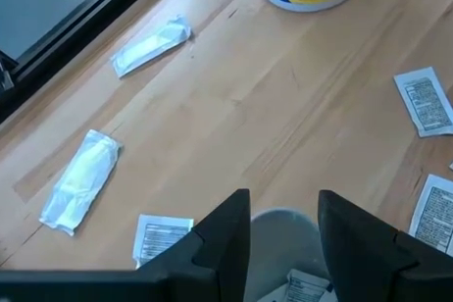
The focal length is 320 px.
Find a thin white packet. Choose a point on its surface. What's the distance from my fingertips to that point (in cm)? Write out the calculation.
Where the fingertips would meet: at (288, 207), depth ≈ 11.0 cm
Thin white packet: at (78, 184), depth ≈ 27.4 cm
Ahead = object depth - fingertip depth = 27.4 - 11.0 = 16.4 cm
Right of the fingertips ≈ -16.7 cm
Down from the fingertips ≈ 1.0 cm
Total distance = √(ahead² + right² + down²) = √(16.4² + (-16.7)² + 1.0²) = 23.4 cm
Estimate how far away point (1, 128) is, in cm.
31.3
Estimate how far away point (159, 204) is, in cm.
26.0
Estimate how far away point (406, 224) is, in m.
0.227
